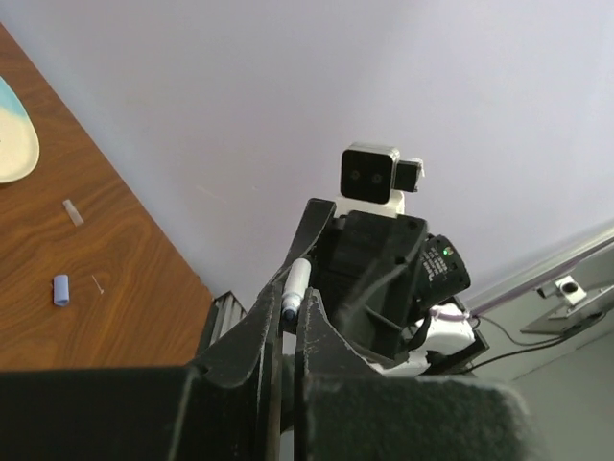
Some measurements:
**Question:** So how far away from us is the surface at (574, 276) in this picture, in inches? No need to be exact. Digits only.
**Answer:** 32

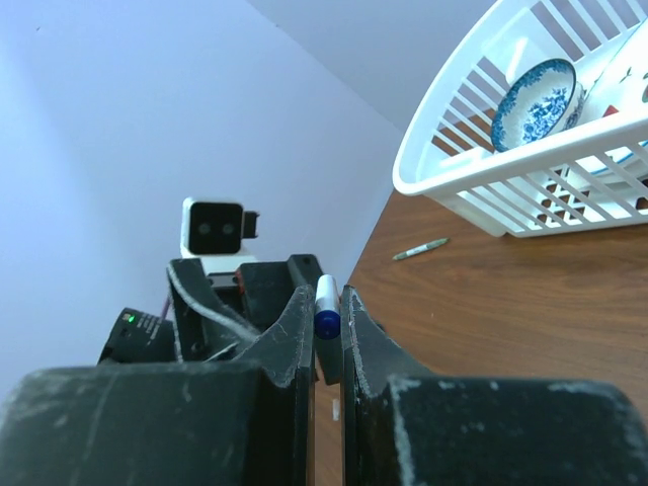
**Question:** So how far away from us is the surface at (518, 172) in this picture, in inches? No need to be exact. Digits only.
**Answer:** 14

